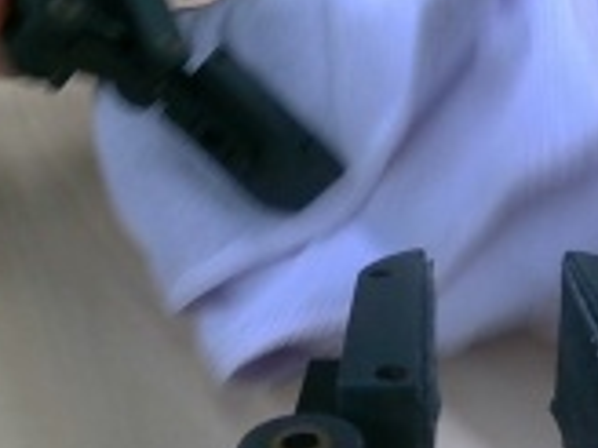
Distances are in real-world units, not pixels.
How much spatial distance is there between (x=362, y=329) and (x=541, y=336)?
4.94 inches

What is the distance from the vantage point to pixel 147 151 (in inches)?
8.32

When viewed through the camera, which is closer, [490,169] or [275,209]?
[490,169]

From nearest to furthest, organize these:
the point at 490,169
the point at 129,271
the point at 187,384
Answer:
the point at 490,169, the point at 187,384, the point at 129,271

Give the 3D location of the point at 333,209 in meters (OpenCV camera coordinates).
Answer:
(0.009, -0.003, 0.185)

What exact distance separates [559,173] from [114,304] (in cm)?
15.1

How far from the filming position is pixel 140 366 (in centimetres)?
23.4

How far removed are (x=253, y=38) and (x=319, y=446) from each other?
137 mm

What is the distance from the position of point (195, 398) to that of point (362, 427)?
153 mm

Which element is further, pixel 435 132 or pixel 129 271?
pixel 129 271

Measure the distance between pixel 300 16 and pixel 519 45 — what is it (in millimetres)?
49

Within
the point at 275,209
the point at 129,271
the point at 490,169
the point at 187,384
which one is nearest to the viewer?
the point at 490,169

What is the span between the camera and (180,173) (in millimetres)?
206

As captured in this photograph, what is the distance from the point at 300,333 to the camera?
0.631 ft

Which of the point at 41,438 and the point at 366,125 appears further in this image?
the point at 41,438

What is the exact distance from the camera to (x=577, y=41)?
0.515ft

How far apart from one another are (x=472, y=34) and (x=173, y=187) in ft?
0.277

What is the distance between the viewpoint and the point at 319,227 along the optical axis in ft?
0.618

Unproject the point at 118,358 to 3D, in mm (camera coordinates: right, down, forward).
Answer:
(-51, 39, 239)

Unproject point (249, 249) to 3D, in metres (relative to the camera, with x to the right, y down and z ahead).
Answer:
(-0.011, 0.006, 0.196)

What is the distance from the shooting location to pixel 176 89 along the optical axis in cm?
19.0

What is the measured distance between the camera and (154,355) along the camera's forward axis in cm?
23.5

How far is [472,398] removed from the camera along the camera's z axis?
0.626ft
